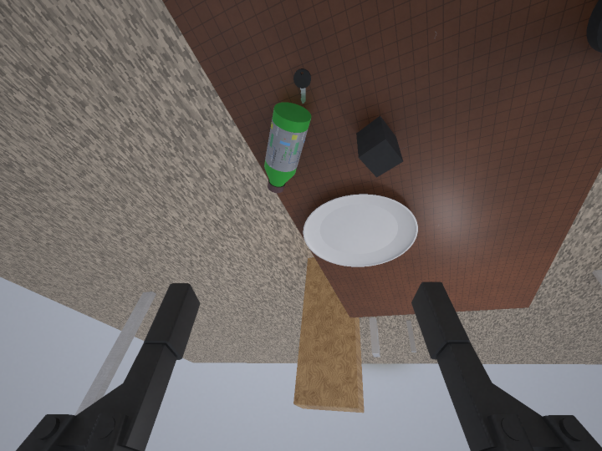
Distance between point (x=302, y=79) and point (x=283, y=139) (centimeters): 7.9
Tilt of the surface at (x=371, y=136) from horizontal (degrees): 90
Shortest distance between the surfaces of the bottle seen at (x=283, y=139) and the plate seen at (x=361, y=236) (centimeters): 7.8
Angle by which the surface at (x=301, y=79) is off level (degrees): 0
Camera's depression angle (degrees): 42
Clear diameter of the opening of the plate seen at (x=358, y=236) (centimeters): 22.6
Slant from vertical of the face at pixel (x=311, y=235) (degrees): 70
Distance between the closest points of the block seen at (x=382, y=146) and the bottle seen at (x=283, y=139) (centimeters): 7.3
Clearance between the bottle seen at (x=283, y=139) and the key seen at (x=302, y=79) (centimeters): 0.5
